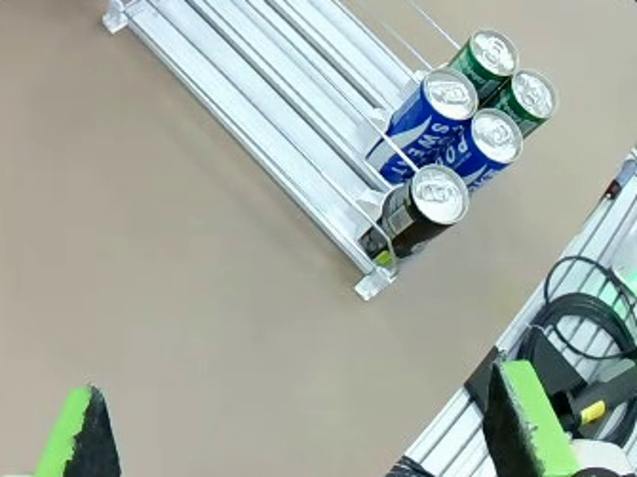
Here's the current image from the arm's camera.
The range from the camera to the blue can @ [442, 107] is 55.1 centimetres.
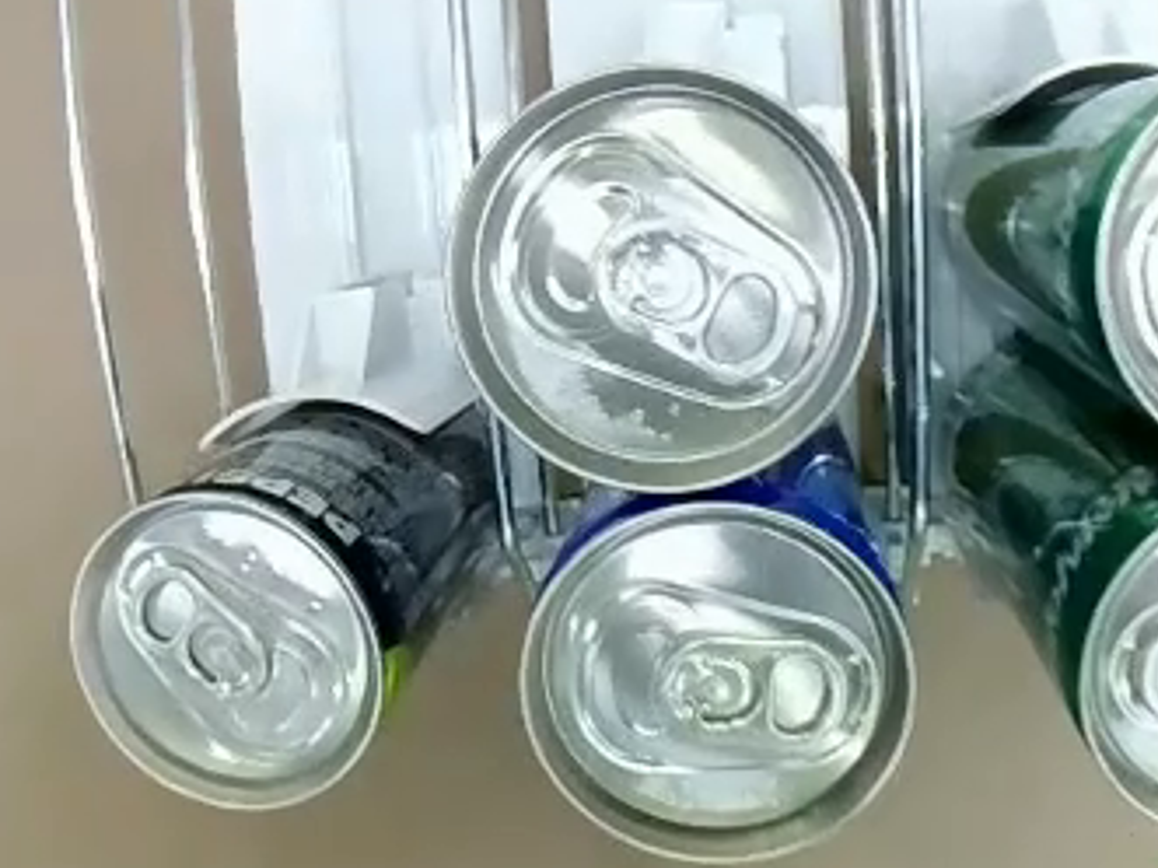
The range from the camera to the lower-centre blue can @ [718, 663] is 16.2 centimetres.
